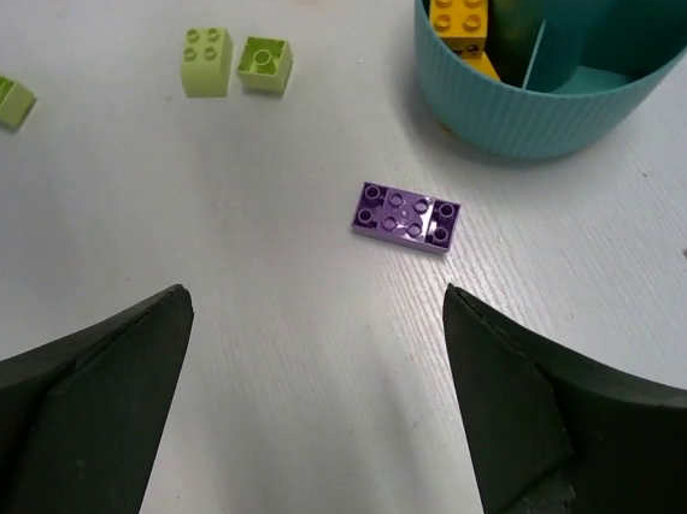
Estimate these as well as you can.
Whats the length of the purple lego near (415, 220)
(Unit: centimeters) 6.3 cm
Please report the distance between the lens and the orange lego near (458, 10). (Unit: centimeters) 26.3 cm
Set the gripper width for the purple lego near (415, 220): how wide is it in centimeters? 3.3 cm
